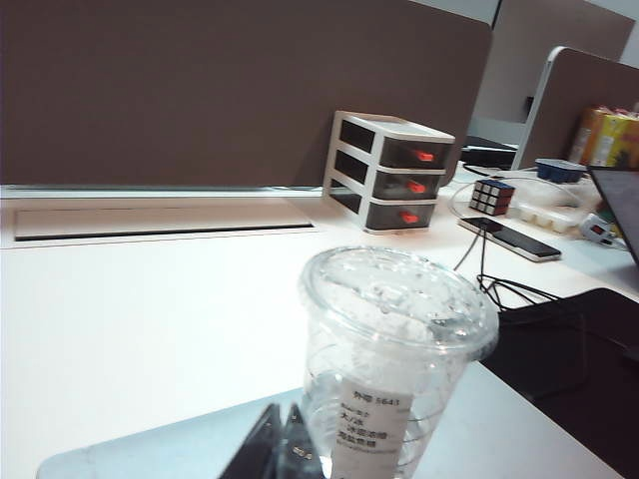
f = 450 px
Is the spot at [382, 153] nearer the camera than the coffee cup near [394, 349], or is it the reverse? Answer: coffee cup near [394, 349]
How long would a straight line from the coffee cup near [394, 349] to the spot at [507, 395] be (mm)? Leave out the unit. Answer: 223
What is the distance between the spot at [382, 153] and the spot at [597, 424], measured point to point (mm)? Leave out the unit. Answer: 421
